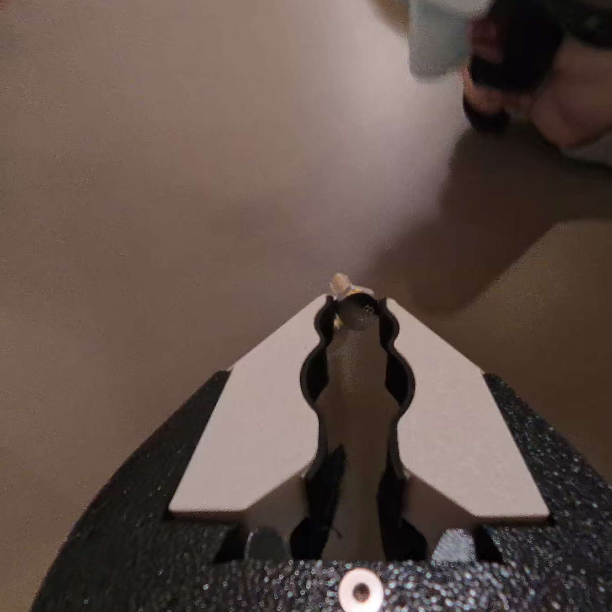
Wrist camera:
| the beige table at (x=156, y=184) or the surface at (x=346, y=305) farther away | The beige table at (x=156, y=184). |
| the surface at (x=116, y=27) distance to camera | 11.5 inches. |
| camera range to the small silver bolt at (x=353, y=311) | 5.8 inches. |
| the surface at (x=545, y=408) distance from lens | 6.4 inches. |
